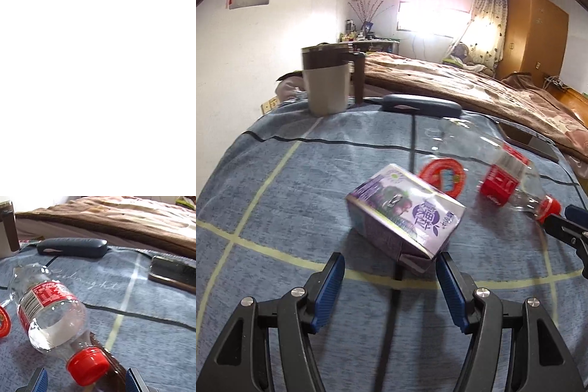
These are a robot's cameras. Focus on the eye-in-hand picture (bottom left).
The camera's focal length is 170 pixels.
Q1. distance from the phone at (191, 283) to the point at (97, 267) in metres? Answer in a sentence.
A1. The direct distance between the phone at (191, 283) and the point at (97, 267) works out to 0.158 m.

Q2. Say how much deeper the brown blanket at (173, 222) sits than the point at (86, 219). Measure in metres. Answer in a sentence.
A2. The difference in camera distance, the brown blanket at (173, 222) minus the point at (86, 219), is 0.247 m.

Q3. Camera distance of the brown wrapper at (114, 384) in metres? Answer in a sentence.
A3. The range from the camera to the brown wrapper at (114, 384) is 0.129 m.

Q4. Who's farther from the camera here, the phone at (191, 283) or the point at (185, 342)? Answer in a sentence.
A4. Checking the phone at (191, 283) against the point at (185, 342), the farther from the camera turns out to be the phone at (191, 283).

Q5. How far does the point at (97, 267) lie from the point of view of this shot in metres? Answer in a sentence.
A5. From where the picture was taken, the point at (97, 267) is about 0.290 m away.

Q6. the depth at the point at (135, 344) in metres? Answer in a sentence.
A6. The estimated depth of the point at (135, 344) from the camera is 0.169 m.

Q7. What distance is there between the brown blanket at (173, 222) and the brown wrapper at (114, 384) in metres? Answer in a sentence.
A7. The distance separating the brown blanket at (173, 222) and the brown wrapper at (114, 384) is roughly 0.995 m.

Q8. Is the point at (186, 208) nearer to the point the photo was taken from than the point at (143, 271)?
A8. No.

